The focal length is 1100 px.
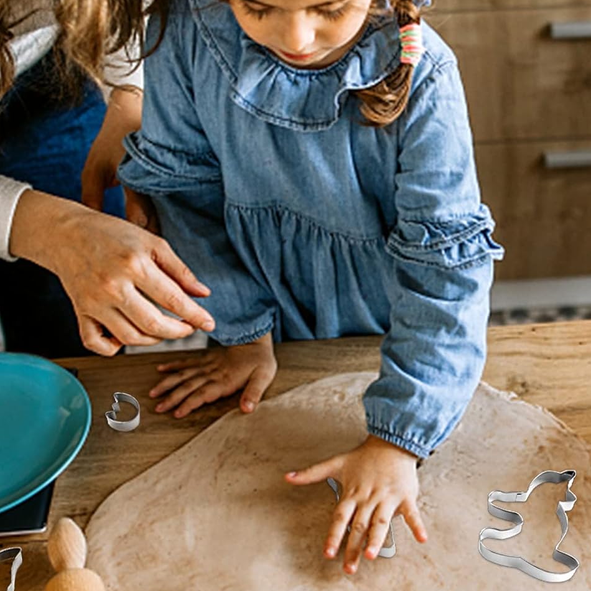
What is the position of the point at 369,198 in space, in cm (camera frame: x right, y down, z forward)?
(8, -10, 112)

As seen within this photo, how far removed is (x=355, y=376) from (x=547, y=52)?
3.83 feet

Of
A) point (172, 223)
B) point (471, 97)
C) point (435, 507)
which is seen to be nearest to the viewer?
point (435, 507)

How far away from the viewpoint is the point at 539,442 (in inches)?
39.7

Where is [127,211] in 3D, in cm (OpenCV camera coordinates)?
(-19, -10, 125)

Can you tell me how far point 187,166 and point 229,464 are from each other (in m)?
0.35

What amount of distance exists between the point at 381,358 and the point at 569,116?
1.21 metres

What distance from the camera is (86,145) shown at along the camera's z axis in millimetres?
1472

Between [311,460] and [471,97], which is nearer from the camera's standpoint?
[311,460]

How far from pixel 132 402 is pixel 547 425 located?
1.32 ft

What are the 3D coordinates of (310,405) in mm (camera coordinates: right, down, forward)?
(15, 107, 1074)

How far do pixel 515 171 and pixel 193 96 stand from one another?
1.19 meters

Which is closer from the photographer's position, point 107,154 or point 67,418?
point 67,418

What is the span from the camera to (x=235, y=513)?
976 mm

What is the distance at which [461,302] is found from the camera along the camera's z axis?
1.02 meters

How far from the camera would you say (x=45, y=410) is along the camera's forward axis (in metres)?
1.07

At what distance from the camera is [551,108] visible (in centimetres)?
212

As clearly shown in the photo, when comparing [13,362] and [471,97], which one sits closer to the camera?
[13,362]

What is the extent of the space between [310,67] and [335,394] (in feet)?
1.05

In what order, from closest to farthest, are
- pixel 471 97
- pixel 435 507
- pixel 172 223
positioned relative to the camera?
pixel 435 507, pixel 172 223, pixel 471 97

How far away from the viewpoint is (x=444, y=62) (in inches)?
40.5

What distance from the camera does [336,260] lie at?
118cm

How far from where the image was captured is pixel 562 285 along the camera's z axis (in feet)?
8.03
